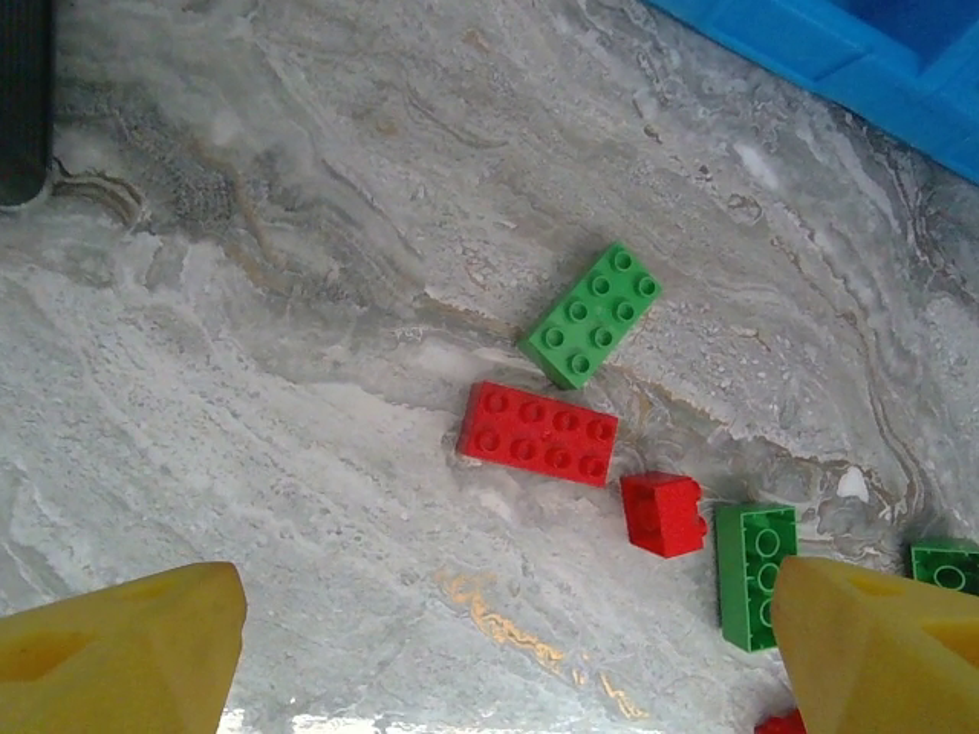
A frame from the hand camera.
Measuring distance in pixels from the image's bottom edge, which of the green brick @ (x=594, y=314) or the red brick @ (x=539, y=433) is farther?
the green brick
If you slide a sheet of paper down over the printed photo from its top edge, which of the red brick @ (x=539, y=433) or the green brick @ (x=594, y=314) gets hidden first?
the green brick
